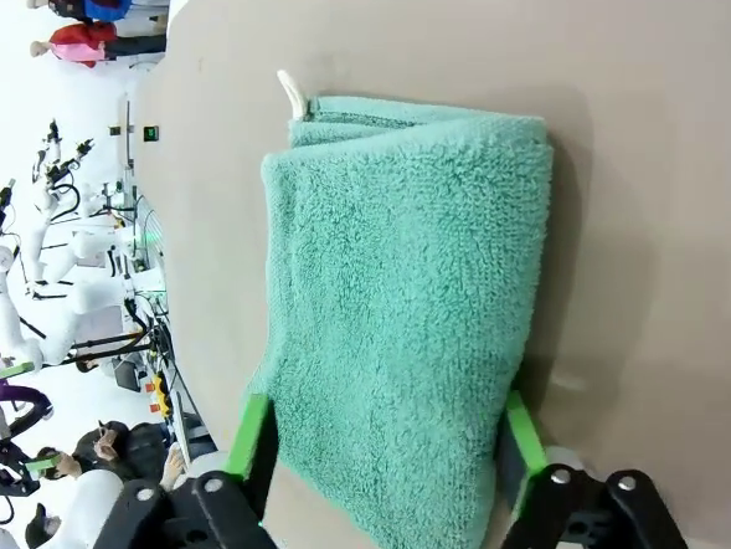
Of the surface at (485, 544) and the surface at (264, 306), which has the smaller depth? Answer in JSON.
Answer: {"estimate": "surface at (485, 544)"}
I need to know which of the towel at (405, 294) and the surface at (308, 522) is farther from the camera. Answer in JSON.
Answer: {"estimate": "surface at (308, 522)"}
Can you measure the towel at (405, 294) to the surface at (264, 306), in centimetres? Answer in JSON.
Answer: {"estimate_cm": 20.5}
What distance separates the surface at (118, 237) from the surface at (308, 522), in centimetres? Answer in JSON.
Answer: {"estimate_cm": 235.4}
